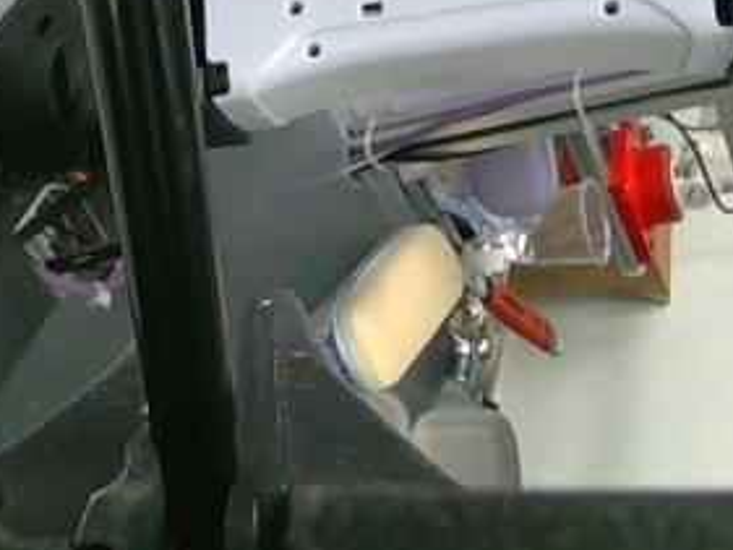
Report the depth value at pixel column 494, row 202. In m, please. 0.845 m
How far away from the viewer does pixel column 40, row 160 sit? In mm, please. 463 mm
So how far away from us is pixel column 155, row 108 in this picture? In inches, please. 2.9 in
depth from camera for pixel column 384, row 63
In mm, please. 375 mm
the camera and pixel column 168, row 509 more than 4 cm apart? yes
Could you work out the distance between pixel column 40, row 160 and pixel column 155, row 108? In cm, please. 41.5 cm
